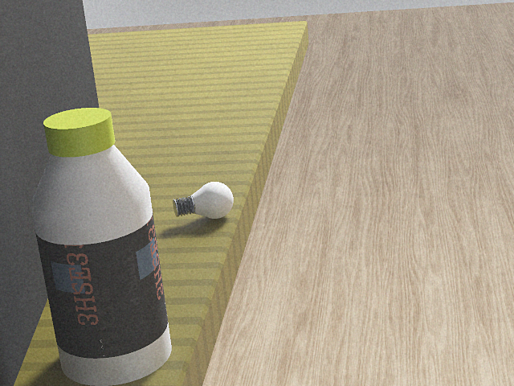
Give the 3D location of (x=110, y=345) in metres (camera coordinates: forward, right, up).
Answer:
(0.449, -0.067, -0.070)

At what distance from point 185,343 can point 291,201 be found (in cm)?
218.1

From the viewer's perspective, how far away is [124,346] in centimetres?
45.0

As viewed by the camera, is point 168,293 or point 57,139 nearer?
point 57,139

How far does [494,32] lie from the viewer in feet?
13.766

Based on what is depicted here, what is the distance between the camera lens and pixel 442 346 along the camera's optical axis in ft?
6.280

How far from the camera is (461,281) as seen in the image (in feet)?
7.068

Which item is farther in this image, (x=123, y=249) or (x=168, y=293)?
(x=168, y=293)

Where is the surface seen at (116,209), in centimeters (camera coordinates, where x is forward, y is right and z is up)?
(42.9, -6.1, -0.7)

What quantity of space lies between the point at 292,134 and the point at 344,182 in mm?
471

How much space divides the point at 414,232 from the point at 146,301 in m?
2.004

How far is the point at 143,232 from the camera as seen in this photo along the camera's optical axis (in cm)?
44.3

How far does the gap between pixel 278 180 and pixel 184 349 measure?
233.9cm

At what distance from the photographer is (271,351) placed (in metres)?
1.955

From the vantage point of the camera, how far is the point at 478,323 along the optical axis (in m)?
1.981

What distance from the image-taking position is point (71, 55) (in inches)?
26.40

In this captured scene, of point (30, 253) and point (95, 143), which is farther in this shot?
point (30, 253)
